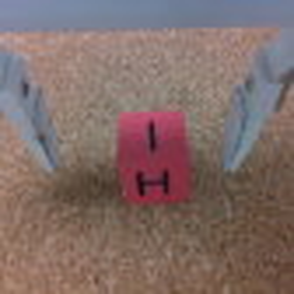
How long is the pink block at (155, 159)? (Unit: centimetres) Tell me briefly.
4.4 cm.
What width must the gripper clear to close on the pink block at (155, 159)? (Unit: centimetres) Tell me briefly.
Around 3.1 cm across.
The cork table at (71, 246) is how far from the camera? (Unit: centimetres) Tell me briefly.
Close to 18.6 cm.
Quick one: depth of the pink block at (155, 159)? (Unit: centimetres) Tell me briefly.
Around 16.2 cm.
